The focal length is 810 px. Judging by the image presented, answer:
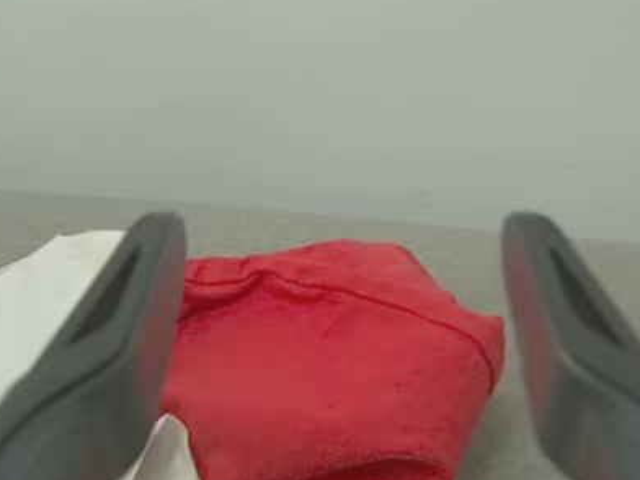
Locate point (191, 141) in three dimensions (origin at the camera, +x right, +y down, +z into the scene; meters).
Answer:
(-0.105, -0.082, 0.648)

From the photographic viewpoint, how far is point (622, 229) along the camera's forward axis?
59.1cm

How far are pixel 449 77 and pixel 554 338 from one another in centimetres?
50.8

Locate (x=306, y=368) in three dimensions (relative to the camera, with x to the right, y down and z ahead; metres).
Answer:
(-0.004, 0.040, 0.255)

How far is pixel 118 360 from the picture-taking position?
0.083 meters

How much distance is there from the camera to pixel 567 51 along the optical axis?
540 millimetres

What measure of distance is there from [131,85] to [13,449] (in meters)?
0.598

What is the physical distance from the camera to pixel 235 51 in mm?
602

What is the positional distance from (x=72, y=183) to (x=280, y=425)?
51.3cm

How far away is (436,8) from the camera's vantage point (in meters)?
0.549

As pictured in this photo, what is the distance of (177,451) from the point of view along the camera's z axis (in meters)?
0.241

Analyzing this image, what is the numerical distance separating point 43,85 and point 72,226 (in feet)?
0.800

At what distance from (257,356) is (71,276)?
0.066m

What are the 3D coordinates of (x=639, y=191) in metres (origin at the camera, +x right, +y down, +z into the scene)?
(0.233, -0.036, 0.574)

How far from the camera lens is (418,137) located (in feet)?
1.960

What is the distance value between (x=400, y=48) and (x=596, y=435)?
0.518 m

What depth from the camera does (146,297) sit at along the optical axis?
91 mm

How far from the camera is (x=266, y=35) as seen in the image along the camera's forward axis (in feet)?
1.936
